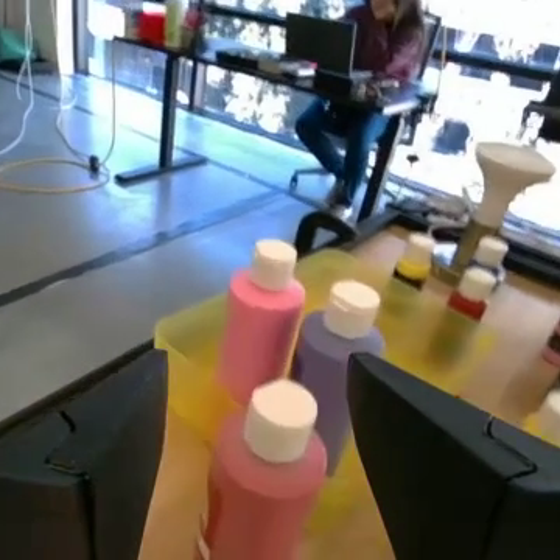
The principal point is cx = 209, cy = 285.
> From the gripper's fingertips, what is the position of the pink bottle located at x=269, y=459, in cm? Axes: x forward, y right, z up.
[9.5, 1.4, -5.2]
